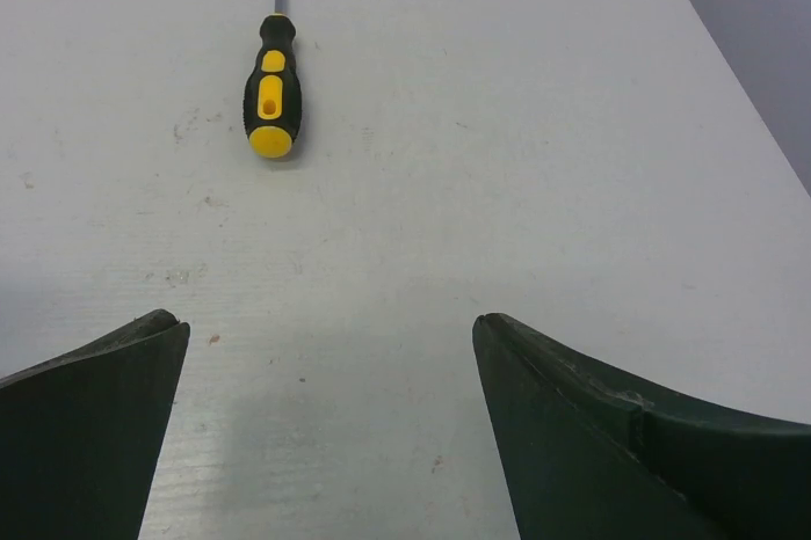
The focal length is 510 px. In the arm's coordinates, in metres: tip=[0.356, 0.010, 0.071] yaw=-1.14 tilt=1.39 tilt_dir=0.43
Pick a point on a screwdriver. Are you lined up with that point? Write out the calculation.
Screwdriver: at (272, 88)
Spot straight below the gripper: (327, 386)
Offset right in the image ≈ -0.030 m
Offset up in the image ≈ 0.141 m
Image right, in the arm's axes = (cos(yaw), sin(yaw)) = (cos(-1.14), sin(-1.14)) = (0.418, -0.909)
Image up, in the arm's axes = (-sin(yaw), cos(yaw)) = (0.909, 0.418)
Move = offset right × image right + offset up × image up = -0.030 × (0.418, -0.909) + 0.141 × (0.909, 0.418) = (0.116, 0.086) m
New position = tip + move = (0.356, 0.010) + (0.116, 0.086) = (0.472, 0.096) m
Length of the move = √(0.116² + 0.086²) = 0.144 m
Lined up (within 0.02 m)? 0.144 ≥ 0.02, so no
